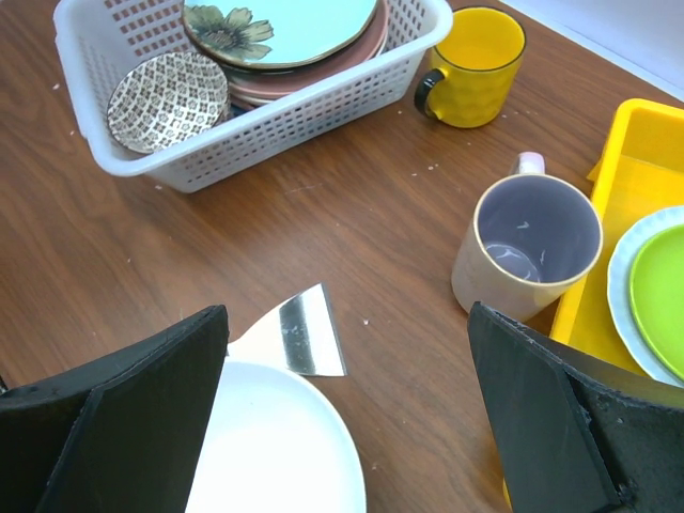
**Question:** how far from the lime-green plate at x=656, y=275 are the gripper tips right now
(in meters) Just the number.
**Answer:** 0.327

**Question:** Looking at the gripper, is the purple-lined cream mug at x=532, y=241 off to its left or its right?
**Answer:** right

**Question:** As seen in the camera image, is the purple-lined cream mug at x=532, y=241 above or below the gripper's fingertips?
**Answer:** above

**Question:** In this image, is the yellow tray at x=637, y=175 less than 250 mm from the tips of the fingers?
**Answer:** no

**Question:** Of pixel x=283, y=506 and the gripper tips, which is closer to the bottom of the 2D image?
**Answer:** pixel x=283, y=506

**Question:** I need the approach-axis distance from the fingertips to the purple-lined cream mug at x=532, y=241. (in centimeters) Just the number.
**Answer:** 15.8

